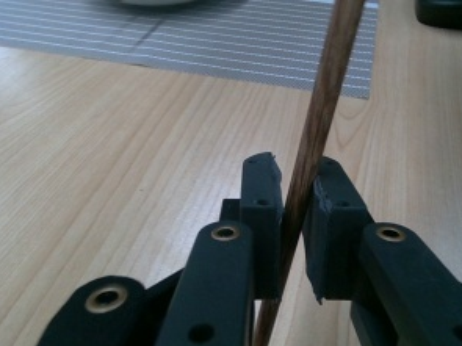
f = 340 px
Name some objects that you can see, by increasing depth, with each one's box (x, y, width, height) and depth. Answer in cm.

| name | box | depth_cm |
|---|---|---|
| black plastic object | [302, 157, 71, 144] | 8.2 |
| black plastic object | [221, 152, 62, 147] | 8.5 |

